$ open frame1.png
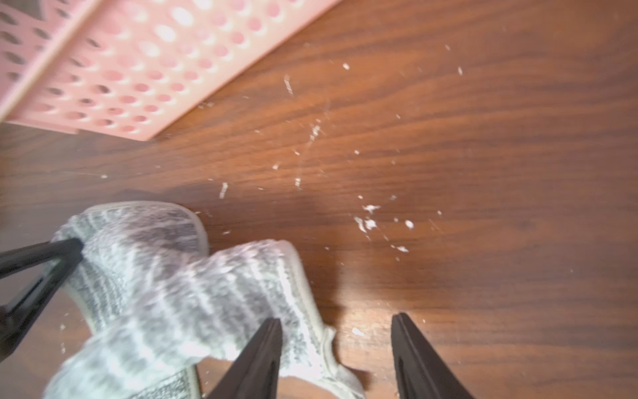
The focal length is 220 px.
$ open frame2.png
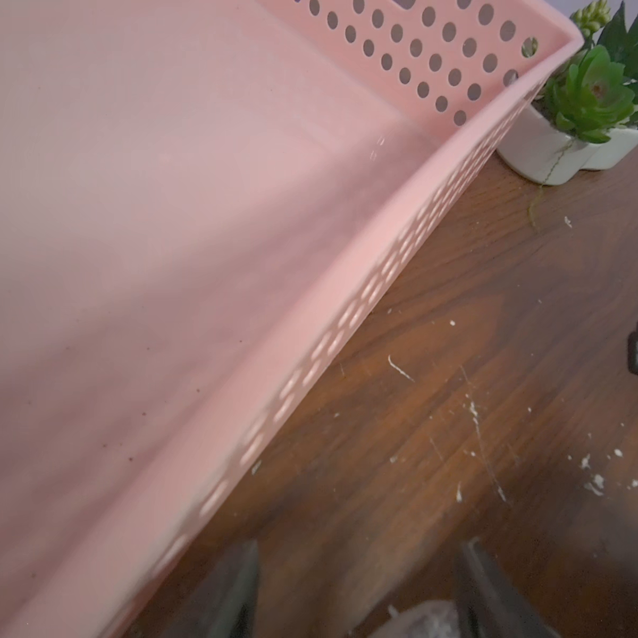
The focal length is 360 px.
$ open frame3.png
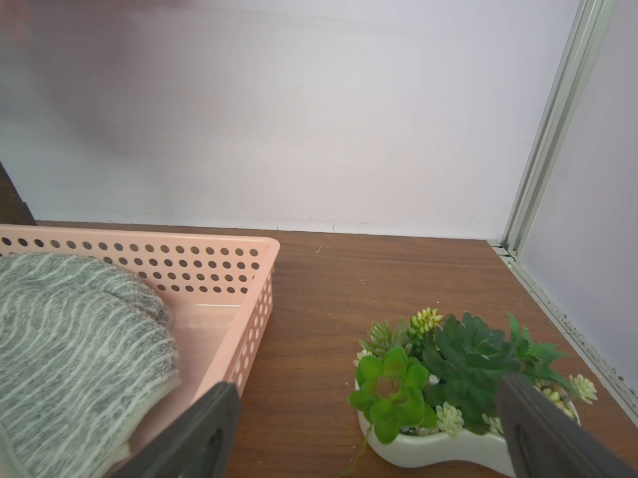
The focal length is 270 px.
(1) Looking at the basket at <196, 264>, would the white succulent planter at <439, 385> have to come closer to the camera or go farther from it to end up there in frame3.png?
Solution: Farther.
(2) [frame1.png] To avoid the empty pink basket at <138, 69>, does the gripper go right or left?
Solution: Right.
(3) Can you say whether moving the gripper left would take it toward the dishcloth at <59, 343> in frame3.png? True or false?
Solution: True.
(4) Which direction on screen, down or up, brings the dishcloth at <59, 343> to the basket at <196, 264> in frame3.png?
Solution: Up.
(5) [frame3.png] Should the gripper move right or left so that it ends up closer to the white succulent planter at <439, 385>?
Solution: Right.
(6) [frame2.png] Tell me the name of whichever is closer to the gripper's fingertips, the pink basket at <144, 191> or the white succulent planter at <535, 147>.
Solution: The pink basket.
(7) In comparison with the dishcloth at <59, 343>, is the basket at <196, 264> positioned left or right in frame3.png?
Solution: Right.
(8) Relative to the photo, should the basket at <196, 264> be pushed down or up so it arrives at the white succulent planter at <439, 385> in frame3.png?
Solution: Down.
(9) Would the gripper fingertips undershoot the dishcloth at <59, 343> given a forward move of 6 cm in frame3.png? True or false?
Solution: True.
